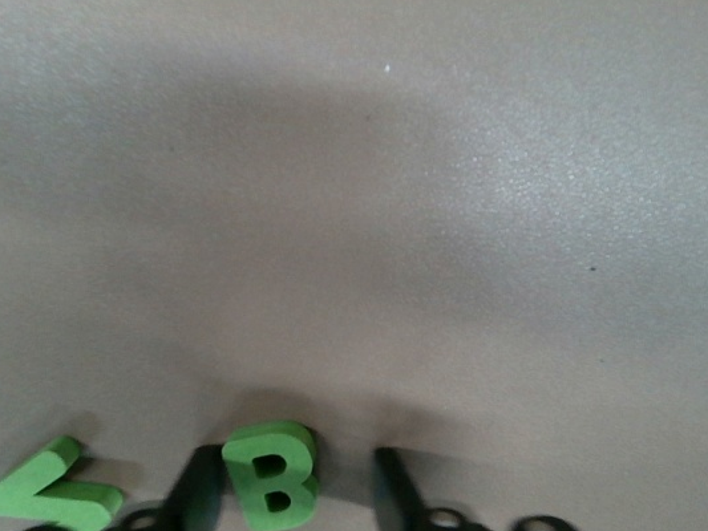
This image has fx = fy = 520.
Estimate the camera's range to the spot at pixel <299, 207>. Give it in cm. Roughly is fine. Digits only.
13
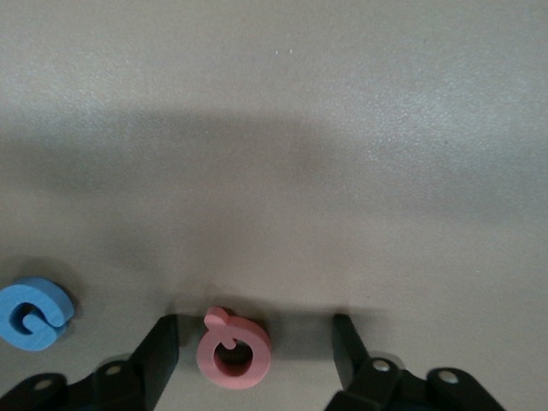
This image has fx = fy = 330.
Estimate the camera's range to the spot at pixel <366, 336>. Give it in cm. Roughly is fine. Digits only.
15
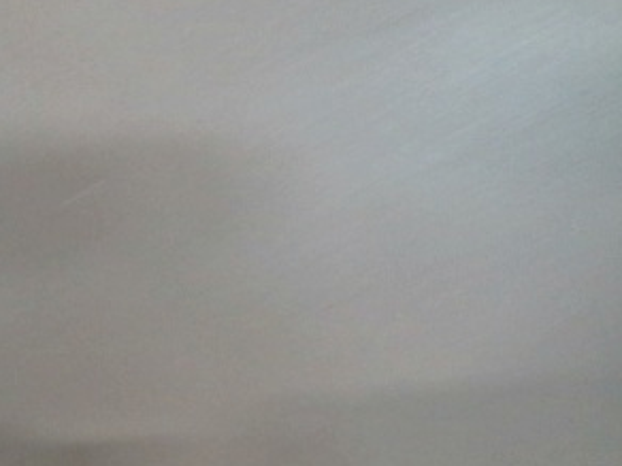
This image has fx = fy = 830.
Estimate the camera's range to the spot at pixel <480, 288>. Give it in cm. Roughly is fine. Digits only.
22
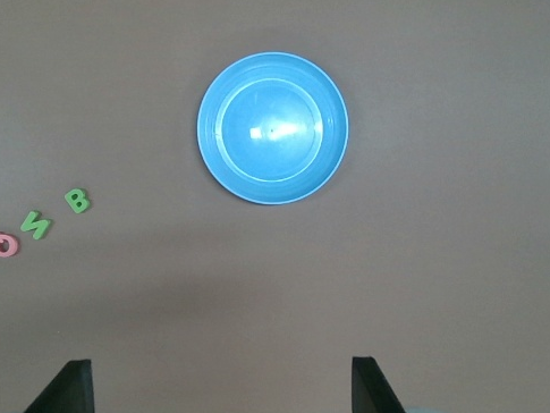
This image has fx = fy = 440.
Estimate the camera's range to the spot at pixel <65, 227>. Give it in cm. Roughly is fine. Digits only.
59
